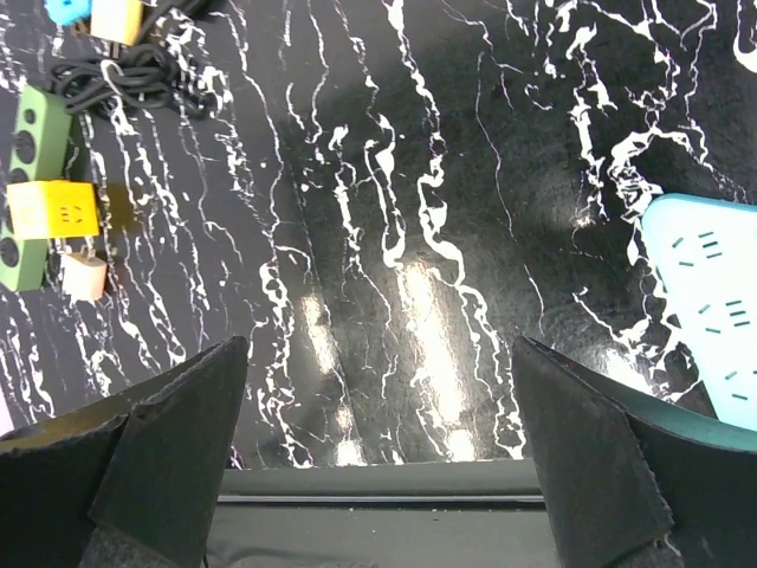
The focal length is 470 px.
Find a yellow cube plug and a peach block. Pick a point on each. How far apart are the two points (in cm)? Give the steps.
Yellow cube plug: at (53, 208), depth ≈ 47.9 cm
Peach block: at (85, 275), depth ≈ 51.3 cm
Difference in the image plane ≈ 6.9 cm
Depth difference = 51.3 - 47.9 = 3.4 cm
Distance = sqrt(difference in the image plane^2 + depth difference^2) = sqrt(6.9^2 + 3.4^2) = 7.7 cm
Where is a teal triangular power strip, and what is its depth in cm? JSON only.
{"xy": [710, 308], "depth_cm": 26.6}
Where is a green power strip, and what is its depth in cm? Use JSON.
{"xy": [32, 178], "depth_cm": 51.7}
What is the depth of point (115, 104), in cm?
48.6
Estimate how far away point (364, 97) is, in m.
0.369
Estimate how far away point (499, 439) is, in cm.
36.7
